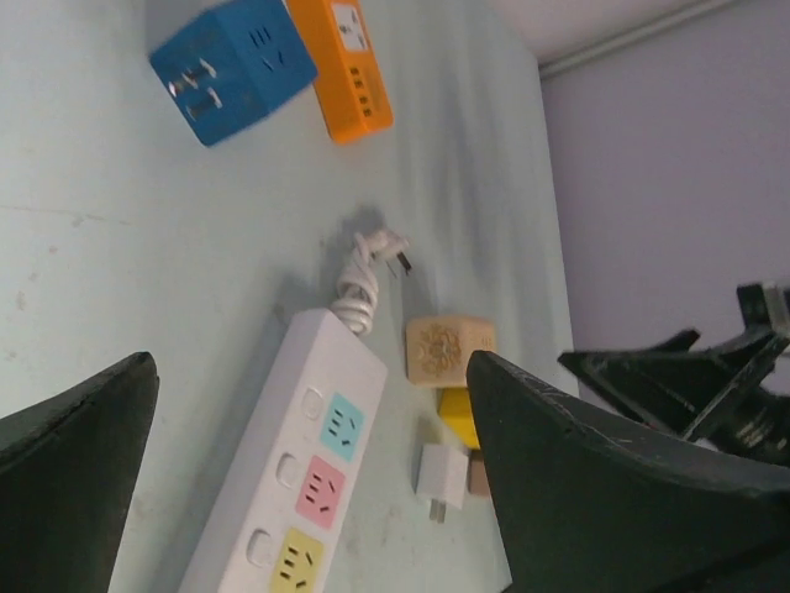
Turned a quarter turn clockwise, would the blue cube at (233, 67) sit above the beige cube plug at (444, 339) in the picture? Format: JSON
=> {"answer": "yes"}
Does the blue cube at (233, 67) fail to be nearer the camera than the beige cube plug? Format: JSON
=> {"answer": "no"}
Does nudging the beige cube plug on its left side, as the camera sees it, move it farther or closer, relative to the blue cube at (233, 67)? Format: JSON
=> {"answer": "farther"}
To stretch a string straight from the camera to one object, which needs the longer string, the beige cube plug or the blue cube at (233, 67)? Format: JSON
=> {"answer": "the beige cube plug"}
